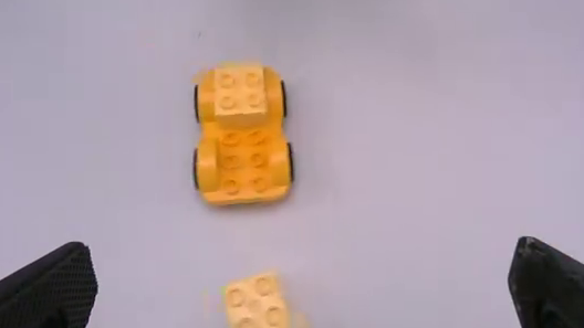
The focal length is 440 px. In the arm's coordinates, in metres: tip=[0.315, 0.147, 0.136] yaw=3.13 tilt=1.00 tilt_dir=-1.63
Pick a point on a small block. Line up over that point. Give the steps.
Small block: pixel (258, 311)
Going straight down, the gripper lands at: (282, 323)
Gap right in the image: about -0.013 m
Gap up in the image: about 0.006 m
Image right, in the arm's axes = (cos(yaw), sin(yaw)) = (cos(3.13), sin(3.13)) = (-1.000, 0.012)
Image up, in the arm's axes = (-sin(yaw), cos(yaw)) = (-0.012, -1.000)
Move = gap right * image right + gap up * image up = -0.013 * (-1.000, 0.012) + 0.006 * (-0.012, -1.000) = (0.013, -0.006) m
Target = tip + move = (0.315, 0.147) + (0.013, -0.006) = (0.328, 0.141) m
Distance to move = sqrt(0.013^2 + (-0.006)^2) = 0.014 m
Already lined up (within 0.02 m)? 0.014 < 0.02, so yes
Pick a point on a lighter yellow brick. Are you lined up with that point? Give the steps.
Lighter yellow brick: pixel (239, 95)
Going straight down, the gripper lands at: (282, 323)
Gap right in the image: about -0.029 m
Gap up in the image: about 0.127 m
Image right, in the arm's axes = (cos(yaw), sin(yaw)) = (cos(3.13), sin(3.13)) = (-1.000, 0.012)
Image up, in the arm's axes = (-sin(yaw), cos(yaw)) = (-0.012, -1.000)
Move = gap right * image right + gap up * image up = -0.029 * (-1.000, 0.012) + 0.127 * (-0.012, -1.000) = (0.027, -0.127) m
Target = tip + move = (0.315, 0.147) + (0.027, -0.127) = (0.342, 0.020) m
Distance to move = sqrt(0.027^2 + (-0.127)^2) = 0.130 m
Lined up (within 0.02 m)? 0.130 >= 0.02, so no
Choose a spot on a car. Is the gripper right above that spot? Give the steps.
Car: pixel (243, 168)
Going straight down, the gripper lands at: (282, 323)
Gap right in the image: about -0.025 m
Gap up in the image: about 0.087 m
Image right, in the arm's axes = (cos(yaw), sin(yaw)) = (cos(3.13), sin(3.13)) = (-1.000, 0.012)
Image up, in the arm's axes = (-sin(yaw), cos(yaw)) = (-0.012, -1.000)
Move = gap right * image right + gap up * image up = -0.025 * (-1.000, 0.012) + 0.087 * (-0.012, -1.000) = (0.024, -0.087) m
Target = tip + move = (0.315, 0.147) + (0.024, -0.087) = (0.339, 0.060) m
Distance to move = sqrt(0.024^2 + (-0.087)^2) = 0.090 m
Lined up (within 0.02 m)? 0.090 >= 0.02, so no
